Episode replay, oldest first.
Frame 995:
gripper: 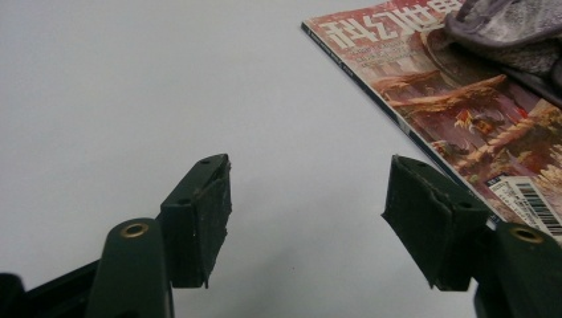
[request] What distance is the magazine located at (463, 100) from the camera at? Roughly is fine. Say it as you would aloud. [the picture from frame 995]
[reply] eight inches
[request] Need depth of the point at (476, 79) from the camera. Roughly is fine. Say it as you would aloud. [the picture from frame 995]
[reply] nine inches
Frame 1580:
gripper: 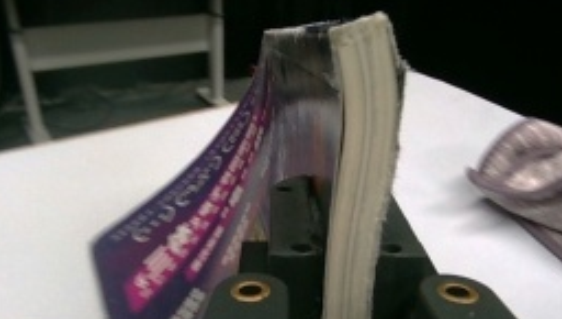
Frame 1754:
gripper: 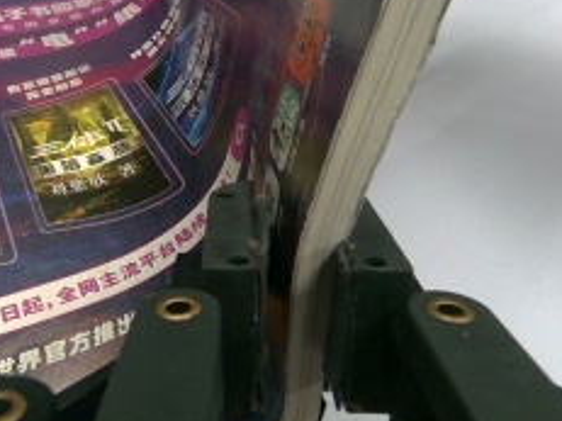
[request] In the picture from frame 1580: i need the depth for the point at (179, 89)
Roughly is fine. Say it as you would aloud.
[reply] eighty-eight inches
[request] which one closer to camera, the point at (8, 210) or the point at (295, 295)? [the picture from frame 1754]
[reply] the point at (295, 295)
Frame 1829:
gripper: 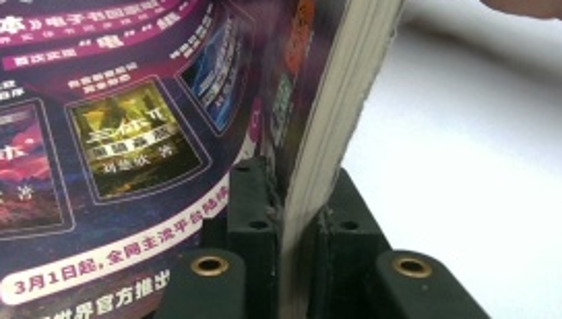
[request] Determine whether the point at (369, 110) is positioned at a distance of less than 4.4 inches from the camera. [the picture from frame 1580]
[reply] yes
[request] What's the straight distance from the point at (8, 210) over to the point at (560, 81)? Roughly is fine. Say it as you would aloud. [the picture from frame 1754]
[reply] ten inches
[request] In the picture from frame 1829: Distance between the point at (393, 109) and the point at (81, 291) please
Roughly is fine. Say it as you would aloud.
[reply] six inches
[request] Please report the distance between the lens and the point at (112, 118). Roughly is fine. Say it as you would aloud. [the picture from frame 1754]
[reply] seven inches
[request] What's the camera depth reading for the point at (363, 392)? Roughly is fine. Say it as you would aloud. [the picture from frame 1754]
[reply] three inches
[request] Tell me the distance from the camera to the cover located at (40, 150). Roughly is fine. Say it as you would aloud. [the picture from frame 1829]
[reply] six inches
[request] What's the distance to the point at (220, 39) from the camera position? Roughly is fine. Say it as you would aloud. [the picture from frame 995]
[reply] nine inches
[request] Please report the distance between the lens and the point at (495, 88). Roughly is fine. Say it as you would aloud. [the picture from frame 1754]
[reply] ten inches
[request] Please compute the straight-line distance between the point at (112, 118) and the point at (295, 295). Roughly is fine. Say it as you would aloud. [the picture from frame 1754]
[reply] five inches
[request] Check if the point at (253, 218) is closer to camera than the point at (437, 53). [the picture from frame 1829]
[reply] yes
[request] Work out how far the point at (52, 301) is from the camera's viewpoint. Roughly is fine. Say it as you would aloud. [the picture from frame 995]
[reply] two inches
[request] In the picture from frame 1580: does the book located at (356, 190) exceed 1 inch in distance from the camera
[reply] yes
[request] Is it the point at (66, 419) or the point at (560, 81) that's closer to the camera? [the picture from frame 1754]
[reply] the point at (66, 419)
